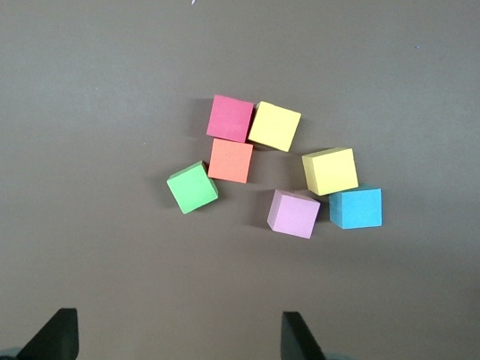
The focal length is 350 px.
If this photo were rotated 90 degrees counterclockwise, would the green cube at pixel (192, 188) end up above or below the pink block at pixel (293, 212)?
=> below
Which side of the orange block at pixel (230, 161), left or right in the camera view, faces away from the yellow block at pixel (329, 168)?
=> left
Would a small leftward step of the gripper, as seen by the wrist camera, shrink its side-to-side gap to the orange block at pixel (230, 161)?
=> no
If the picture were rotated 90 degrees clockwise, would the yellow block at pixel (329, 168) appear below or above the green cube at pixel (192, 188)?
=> below
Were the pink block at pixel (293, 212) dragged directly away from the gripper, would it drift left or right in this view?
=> right
